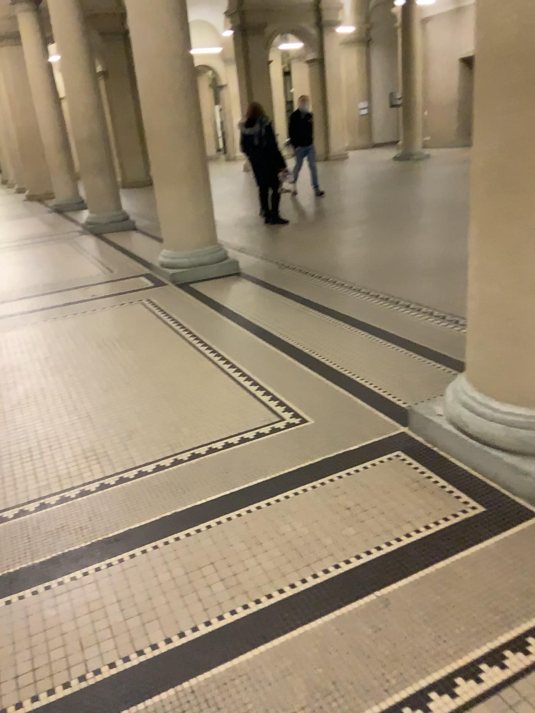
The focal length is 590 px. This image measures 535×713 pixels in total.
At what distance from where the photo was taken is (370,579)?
5.95ft

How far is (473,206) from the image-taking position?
6.67ft

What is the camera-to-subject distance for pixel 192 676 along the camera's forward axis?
1.54 m

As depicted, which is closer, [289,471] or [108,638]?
[108,638]

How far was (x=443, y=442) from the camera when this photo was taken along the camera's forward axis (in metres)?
2.42

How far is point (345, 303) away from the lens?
177 inches

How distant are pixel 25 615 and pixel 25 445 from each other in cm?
118

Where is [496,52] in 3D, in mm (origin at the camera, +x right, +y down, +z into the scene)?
(725, -934, 1863)

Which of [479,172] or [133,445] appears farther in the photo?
[133,445]

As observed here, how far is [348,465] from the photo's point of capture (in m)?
2.42

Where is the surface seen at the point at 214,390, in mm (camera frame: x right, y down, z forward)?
(-286, 228, 3264)

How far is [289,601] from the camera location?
5.76 feet

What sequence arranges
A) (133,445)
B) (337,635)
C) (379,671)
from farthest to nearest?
(133,445) → (337,635) → (379,671)

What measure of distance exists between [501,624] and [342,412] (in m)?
1.35

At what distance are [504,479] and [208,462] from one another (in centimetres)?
119

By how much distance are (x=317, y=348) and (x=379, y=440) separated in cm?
119

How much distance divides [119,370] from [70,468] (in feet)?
3.71

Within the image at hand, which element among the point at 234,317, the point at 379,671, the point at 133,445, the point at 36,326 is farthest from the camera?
the point at 36,326

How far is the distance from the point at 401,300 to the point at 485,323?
2.29 m

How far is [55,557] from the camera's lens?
2051 mm

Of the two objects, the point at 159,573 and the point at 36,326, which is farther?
the point at 36,326

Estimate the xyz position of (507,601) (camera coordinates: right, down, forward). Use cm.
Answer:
(68, 72, 168)

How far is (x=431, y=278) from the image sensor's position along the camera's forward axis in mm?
4828
